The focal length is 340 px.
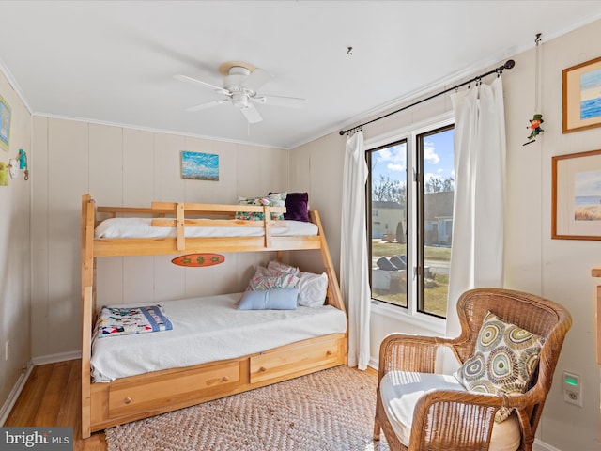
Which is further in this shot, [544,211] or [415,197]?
[415,197]

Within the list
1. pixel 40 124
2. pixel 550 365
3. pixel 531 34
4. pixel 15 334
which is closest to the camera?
pixel 550 365

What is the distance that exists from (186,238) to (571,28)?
9.18 feet

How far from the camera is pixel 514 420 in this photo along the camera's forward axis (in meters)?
1.51

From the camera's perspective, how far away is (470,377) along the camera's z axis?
176 centimetres

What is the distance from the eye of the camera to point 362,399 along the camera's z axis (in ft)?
8.50

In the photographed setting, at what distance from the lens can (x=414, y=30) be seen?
185 centimetres

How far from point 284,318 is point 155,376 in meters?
1.08

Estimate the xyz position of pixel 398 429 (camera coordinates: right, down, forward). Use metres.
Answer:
(0.46, 0.96, 1.58)

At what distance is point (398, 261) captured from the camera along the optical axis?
3.02 metres

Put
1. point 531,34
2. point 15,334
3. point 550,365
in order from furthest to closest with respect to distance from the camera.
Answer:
point 15,334 → point 531,34 → point 550,365

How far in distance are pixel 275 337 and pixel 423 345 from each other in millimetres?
1254

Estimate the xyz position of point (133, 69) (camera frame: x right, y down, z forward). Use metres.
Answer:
(-1.13, -1.06, 2.27)

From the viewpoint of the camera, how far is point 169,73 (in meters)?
2.35

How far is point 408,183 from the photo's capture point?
9.30 feet

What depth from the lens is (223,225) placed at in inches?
113

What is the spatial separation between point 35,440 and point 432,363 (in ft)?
8.05

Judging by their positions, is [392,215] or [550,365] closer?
[550,365]

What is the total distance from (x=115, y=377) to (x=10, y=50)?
7.06 feet

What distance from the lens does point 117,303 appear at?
3.51 metres

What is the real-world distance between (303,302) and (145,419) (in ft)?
5.21

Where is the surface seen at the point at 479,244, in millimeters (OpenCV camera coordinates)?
(1133, 122, 2125)
